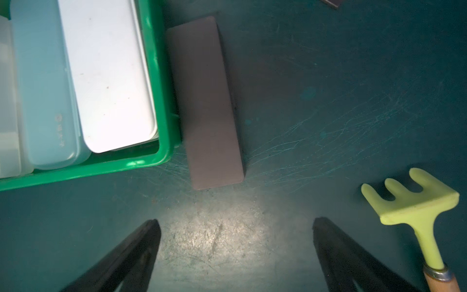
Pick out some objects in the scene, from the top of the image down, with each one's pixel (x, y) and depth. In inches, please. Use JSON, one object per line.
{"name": "white case", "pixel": [103, 41], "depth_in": 7.2}
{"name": "dark brown object", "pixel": [211, 141], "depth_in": 7.9}
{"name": "green plastic basket", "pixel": [159, 151], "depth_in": 6.6}

